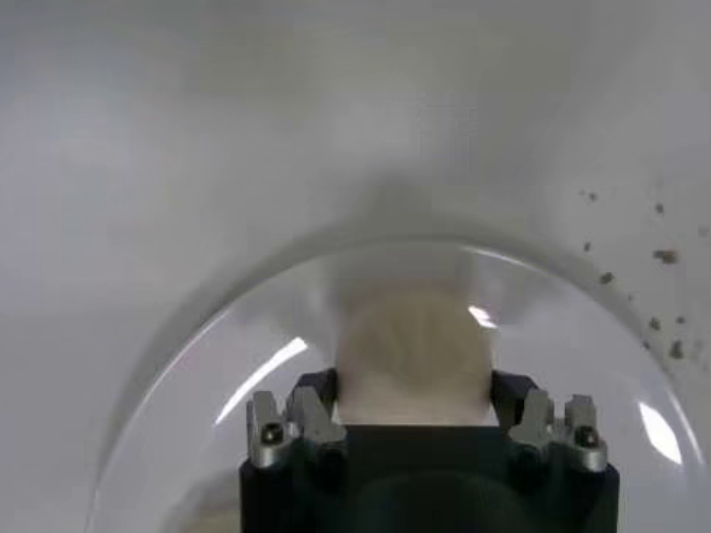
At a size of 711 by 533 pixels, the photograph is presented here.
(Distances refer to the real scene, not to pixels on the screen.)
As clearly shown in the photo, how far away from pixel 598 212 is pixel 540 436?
0.176 meters

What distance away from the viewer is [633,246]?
275mm

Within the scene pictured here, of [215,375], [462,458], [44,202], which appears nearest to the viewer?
[462,458]

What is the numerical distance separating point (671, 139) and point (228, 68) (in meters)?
0.272

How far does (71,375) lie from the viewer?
0.253 metres

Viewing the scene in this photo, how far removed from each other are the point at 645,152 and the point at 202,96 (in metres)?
0.265

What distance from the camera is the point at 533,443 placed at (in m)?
0.145

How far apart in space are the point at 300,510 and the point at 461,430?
6.2 cm

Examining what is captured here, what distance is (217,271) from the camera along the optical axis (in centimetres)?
26.2

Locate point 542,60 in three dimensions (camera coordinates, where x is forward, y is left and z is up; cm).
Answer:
(28.6, -11.4, 12.6)

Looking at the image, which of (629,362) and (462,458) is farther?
(629,362)

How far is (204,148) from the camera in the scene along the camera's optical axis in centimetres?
27.0

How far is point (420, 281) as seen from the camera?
0.813 ft

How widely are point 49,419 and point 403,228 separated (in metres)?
0.206

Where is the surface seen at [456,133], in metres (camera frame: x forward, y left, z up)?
(0.277, -0.060, 0.077)

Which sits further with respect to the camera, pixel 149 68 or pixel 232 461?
pixel 149 68

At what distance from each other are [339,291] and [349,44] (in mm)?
147

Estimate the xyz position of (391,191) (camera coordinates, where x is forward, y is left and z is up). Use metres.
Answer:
(0.272, -0.021, 0.042)

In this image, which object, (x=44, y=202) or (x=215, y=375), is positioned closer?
(x=215, y=375)

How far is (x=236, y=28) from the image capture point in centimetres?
27.8

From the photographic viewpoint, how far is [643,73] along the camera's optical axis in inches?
11.48

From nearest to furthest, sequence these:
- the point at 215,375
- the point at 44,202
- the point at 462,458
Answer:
1. the point at 462,458
2. the point at 215,375
3. the point at 44,202

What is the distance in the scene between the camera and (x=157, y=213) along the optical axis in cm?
26.4
